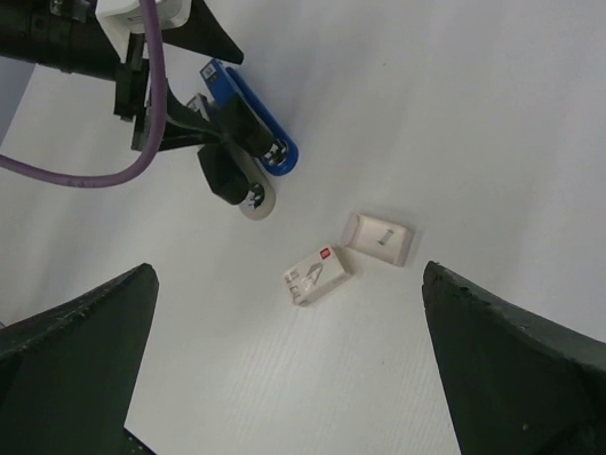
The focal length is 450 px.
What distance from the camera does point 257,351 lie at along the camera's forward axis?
0.40 meters

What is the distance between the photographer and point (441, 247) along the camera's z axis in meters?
0.34

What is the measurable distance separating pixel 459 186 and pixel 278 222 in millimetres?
163

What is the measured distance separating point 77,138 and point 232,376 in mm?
400

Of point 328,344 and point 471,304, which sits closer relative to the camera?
point 471,304

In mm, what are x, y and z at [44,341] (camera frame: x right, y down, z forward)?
(-48, 21, 83)

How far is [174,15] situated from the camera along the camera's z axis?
0.25 metres

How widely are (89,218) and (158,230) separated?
0.397 ft

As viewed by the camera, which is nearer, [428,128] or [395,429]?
[395,429]

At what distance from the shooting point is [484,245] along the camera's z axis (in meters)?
0.33

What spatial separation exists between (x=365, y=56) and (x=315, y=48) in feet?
0.19

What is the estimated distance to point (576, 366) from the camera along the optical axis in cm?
7.2

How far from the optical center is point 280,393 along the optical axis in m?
0.38

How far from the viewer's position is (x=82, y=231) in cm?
54.7

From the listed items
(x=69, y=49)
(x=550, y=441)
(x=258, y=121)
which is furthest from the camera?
(x=258, y=121)

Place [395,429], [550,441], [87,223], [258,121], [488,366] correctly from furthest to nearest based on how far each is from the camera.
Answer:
[87,223], [258,121], [395,429], [488,366], [550,441]

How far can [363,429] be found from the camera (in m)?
0.34

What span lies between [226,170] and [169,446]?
0.26m

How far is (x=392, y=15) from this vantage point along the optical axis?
1.345ft

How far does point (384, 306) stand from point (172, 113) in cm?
21.8

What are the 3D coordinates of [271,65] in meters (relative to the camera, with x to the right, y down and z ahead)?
(-0.033, -0.170, 0.464)

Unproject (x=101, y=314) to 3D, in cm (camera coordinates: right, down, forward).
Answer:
(-4.8, 2.1, 10.6)

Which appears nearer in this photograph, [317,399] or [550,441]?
[550,441]
